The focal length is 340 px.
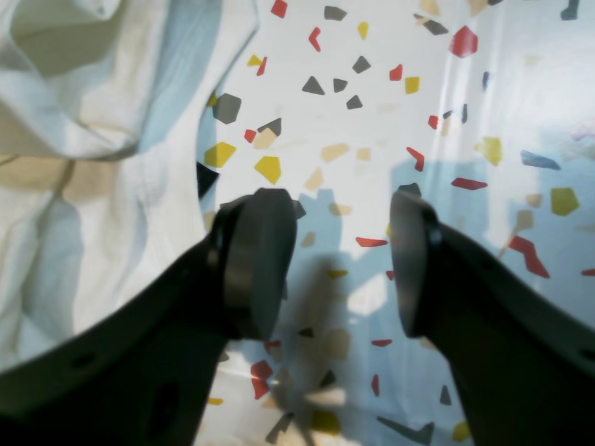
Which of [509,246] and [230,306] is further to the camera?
[509,246]

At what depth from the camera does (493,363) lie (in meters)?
0.06

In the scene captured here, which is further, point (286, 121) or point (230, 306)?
point (286, 121)

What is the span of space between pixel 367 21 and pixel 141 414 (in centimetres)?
17.2

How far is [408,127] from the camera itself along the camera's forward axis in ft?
0.50

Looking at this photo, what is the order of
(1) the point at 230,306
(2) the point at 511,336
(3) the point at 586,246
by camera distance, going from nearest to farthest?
1. (2) the point at 511,336
2. (1) the point at 230,306
3. (3) the point at 586,246

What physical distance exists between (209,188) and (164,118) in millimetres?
42

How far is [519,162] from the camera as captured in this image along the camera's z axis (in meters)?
0.14

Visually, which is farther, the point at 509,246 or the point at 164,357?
the point at 509,246

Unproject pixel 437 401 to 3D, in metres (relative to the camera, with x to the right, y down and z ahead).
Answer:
(0.061, 0.078, 0.143)

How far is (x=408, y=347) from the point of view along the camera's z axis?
0.15 m

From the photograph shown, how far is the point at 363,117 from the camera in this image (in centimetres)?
15.7

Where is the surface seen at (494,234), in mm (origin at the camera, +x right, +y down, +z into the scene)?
(87, 5, 142)

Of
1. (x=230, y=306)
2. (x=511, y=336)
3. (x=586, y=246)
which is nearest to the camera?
(x=511, y=336)

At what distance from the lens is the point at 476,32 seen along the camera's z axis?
148 millimetres

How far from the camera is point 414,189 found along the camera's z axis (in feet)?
0.49

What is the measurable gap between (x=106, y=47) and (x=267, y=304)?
0.538ft

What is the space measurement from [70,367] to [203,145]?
129 mm

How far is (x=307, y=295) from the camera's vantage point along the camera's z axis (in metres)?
0.16

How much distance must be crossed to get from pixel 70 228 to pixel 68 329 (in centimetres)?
4.9

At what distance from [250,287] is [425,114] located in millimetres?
118

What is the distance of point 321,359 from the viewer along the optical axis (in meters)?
0.15

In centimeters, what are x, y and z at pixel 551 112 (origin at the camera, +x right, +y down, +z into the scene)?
(11.3, -4.9, 14.0)
